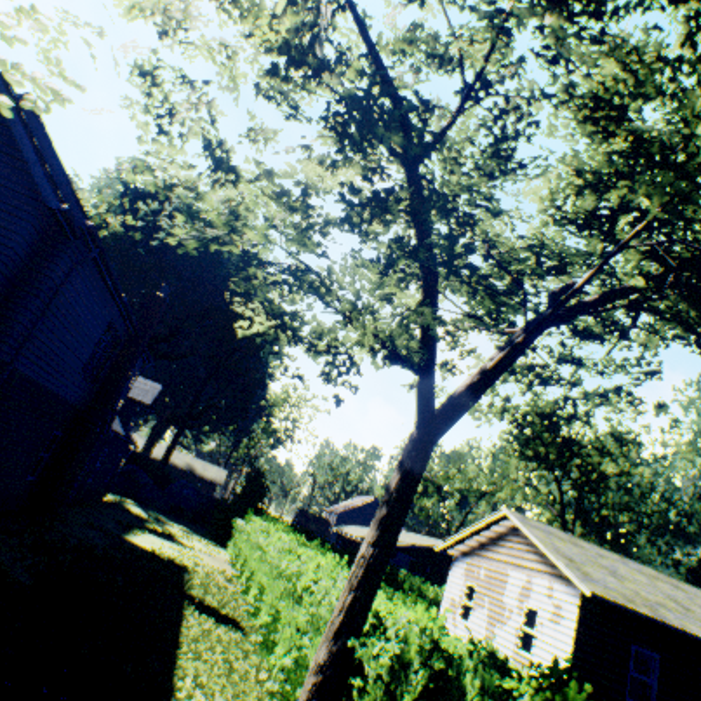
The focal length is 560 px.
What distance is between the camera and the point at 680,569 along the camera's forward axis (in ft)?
224

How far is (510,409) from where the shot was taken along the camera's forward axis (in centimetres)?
5373

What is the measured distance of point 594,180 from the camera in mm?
9071

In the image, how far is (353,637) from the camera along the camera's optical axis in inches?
338

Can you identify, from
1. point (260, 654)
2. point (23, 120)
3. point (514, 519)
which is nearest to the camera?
point (23, 120)

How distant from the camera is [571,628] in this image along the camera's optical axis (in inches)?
765

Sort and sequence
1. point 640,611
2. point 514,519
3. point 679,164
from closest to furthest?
point 679,164 < point 640,611 < point 514,519

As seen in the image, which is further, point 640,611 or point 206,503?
point 206,503

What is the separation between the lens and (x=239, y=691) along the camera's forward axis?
11.0 m

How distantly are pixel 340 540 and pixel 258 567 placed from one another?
46442 millimetres

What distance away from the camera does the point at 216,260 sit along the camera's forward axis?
55.8 meters

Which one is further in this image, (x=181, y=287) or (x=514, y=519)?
(x=181, y=287)

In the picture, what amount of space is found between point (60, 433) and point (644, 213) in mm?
18427

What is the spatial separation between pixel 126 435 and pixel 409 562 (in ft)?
89.1

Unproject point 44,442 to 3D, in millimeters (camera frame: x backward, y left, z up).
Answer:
(-17964, 9572, -2732)

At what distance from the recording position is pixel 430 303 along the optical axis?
9241mm

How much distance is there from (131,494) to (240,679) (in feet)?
121

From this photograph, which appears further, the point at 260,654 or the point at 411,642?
the point at 260,654

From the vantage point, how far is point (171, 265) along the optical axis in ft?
171

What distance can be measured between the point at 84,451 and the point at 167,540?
899 cm

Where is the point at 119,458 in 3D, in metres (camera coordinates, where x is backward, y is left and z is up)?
(-33.40, 13.39, -5.95)

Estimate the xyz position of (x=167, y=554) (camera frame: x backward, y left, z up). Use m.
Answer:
(-23.59, 7.28, -7.88)

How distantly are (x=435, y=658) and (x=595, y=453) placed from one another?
159 ft
